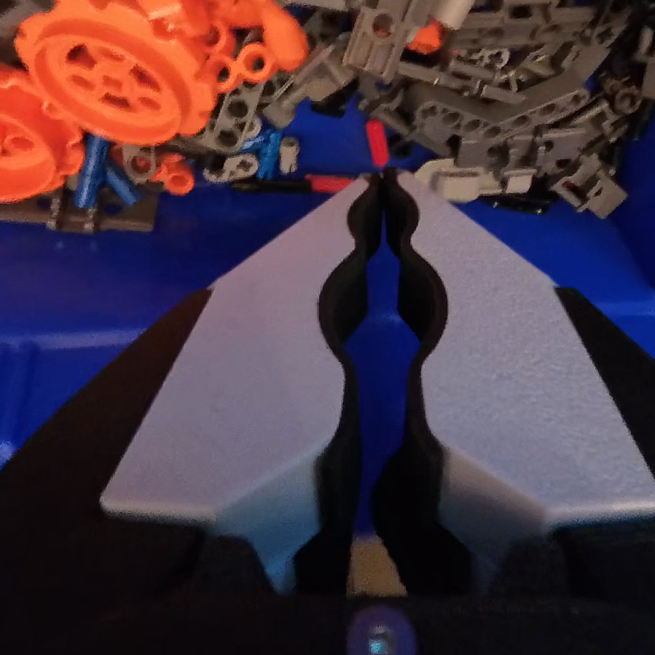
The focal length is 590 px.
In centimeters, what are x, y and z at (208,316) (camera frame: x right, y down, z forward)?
(-1.8, -0.3, 9.2)

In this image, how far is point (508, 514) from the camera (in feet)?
0.220

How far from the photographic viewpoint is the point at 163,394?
8.2 centimetres

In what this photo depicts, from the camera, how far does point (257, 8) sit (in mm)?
111

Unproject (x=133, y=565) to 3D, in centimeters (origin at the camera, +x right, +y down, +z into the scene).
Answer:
(-1.9, 2.3, 6.5)

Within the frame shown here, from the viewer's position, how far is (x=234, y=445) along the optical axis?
0.246 feet

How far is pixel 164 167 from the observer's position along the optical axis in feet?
0.534

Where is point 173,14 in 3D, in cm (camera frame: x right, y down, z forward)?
(-2.7, -5.6, 10.0)

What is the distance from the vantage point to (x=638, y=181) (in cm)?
18.0

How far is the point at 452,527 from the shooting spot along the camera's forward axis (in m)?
0.076

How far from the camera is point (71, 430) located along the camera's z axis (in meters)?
0.079

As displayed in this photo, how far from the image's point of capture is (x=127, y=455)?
7.5 centimetres
